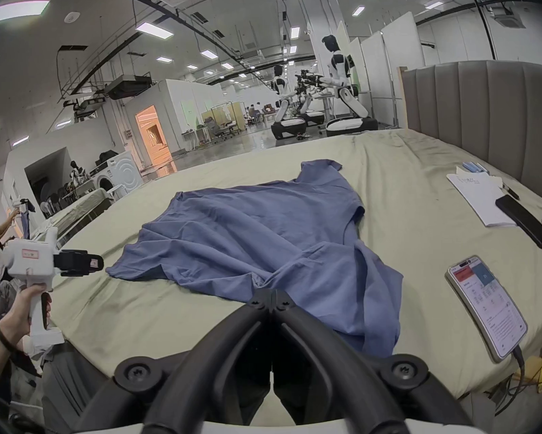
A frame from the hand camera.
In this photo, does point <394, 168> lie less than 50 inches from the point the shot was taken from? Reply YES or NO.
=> YES
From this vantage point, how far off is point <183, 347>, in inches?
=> 7.7 inches
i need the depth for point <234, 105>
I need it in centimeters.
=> 682.2 centimeters
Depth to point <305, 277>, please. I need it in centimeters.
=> 22.0 centimeters
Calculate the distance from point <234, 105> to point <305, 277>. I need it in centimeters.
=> 812.5 centimeters
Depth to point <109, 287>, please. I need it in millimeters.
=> 318 millimeters
